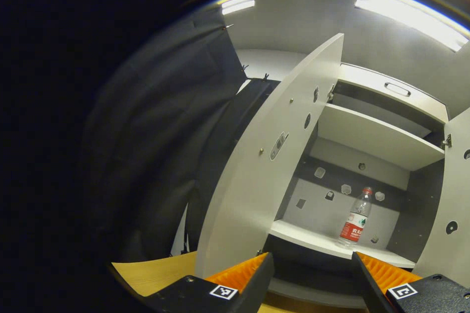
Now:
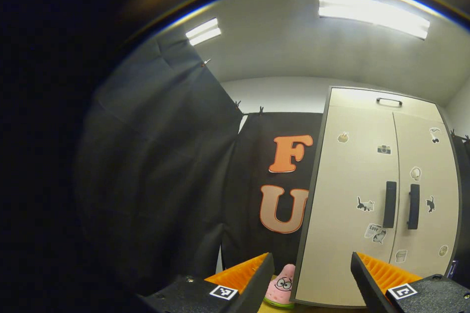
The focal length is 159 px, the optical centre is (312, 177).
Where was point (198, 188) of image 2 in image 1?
[179, 140]
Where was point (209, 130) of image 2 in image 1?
[208, 86]
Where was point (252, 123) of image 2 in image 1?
[253, 87]
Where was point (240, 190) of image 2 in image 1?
[221, 150]
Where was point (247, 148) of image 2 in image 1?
[240, 110]
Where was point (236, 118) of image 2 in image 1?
[239, 80]
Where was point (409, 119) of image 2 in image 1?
[414, 111]
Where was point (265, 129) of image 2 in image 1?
[264, 95]
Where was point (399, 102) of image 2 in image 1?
[407, 92]
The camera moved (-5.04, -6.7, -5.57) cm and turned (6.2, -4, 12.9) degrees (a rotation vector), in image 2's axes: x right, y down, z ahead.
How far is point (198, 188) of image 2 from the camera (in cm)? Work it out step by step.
Match in image 1: (179, 140)
Lens distortion: too large to triangulate
Estimated depth ≈ 70.8 cm
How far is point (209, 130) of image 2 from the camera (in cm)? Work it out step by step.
Match in image 1: (208, 86)
Lens distortion: too large to triangulate
Estimated depth ≈ 77.8 cm
